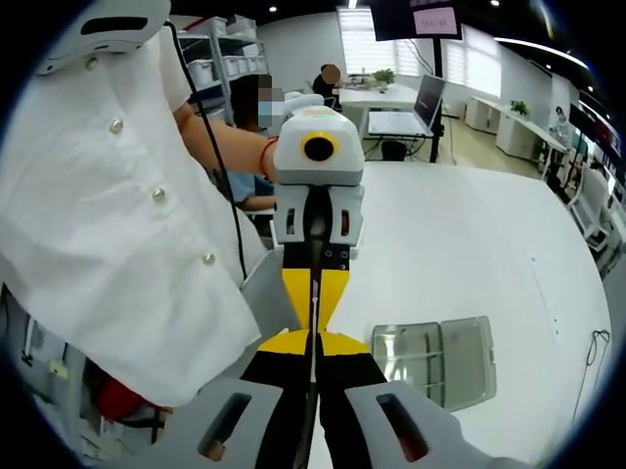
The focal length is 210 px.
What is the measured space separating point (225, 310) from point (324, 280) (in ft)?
0.395

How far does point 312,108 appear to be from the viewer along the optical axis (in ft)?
0.480

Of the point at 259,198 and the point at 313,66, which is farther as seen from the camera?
the point at 313,66

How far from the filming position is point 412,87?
326.3 cm

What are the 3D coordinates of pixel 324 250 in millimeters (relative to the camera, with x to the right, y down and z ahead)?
(8, 9, 160)

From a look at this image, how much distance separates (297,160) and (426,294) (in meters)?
0.355

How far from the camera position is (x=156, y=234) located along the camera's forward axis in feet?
0.440

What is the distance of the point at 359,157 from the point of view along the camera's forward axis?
0.152 m

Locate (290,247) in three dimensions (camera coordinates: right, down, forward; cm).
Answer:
(-1.8, 0.6, 15.7)

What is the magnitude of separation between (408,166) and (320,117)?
671 mm

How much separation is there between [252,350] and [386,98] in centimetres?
234.5

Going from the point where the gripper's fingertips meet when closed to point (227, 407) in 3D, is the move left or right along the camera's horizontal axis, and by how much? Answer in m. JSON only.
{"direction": "left", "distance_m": 0.030}

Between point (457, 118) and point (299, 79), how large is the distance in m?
3.664

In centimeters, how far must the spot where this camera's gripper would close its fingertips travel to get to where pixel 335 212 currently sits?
9.6

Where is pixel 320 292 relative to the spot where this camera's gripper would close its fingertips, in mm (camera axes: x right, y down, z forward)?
(1, -22, 26)

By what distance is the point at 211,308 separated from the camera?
0.602 ft

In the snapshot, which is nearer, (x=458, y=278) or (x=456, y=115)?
(x=458, y=278)

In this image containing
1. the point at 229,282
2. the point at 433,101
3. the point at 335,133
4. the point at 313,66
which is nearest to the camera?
the point at 335,133

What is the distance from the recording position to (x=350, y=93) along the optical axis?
2.061 metres

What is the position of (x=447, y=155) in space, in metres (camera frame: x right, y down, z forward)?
(1.792, -1.121, 2.185)

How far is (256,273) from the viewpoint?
27.5cm

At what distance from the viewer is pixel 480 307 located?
30.4 cm

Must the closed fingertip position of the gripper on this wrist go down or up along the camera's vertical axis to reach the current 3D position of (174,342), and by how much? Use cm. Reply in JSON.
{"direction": "down", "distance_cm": 3.3}

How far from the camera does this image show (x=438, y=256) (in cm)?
40.8

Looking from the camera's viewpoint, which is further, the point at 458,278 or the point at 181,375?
the point at 458,278

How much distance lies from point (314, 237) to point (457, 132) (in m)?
4.255

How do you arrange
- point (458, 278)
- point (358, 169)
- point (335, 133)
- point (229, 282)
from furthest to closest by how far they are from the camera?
point (458, 278)
point (229, 282)
point (358, 169)
point (335, 133)
